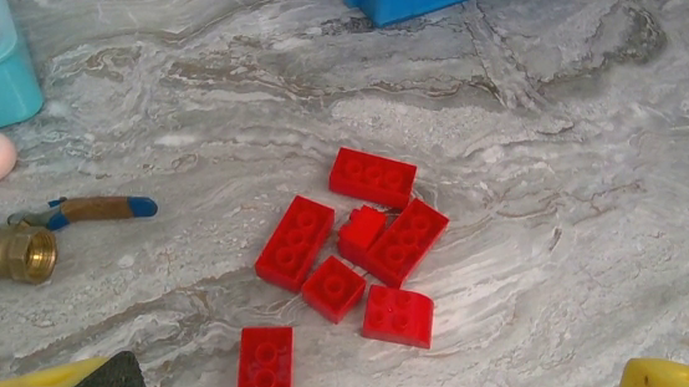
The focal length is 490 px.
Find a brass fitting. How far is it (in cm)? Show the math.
Location: (16, 254)
Endpoints: (9, 278), (11, 229)
Size in pixels = sqrt((11 - 9)^2 + (278 - 229)^2) = 49 px
Physical size: about 3.1 cm
Depth = focal length * physical size / size in pixels = 490 * 3.1 / 49 = 31.0 cm
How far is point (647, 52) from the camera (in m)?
0.53
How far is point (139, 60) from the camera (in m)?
0.46
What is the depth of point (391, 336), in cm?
32.2
